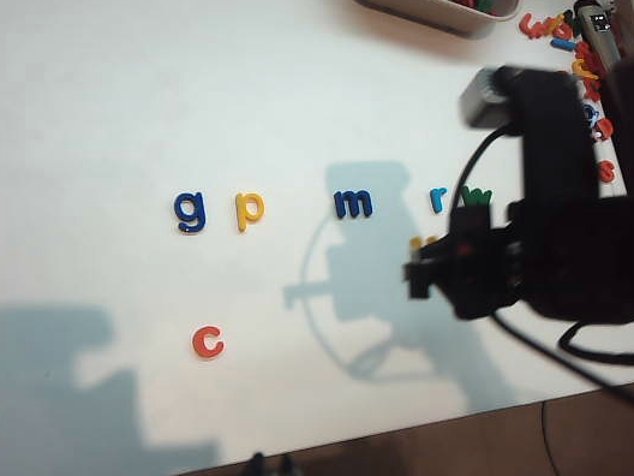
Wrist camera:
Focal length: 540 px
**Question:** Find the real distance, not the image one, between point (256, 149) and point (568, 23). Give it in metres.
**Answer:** 0.424 metres.

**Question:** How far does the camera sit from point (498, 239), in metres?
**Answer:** 0.273 metres.

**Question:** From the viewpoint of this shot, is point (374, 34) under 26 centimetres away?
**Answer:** No.

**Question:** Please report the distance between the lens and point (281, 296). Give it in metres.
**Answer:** 0.450 metres.

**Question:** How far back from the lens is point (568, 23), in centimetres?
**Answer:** 64.8 centimetres.

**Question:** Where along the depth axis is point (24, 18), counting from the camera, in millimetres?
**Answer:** 443 millimetres.

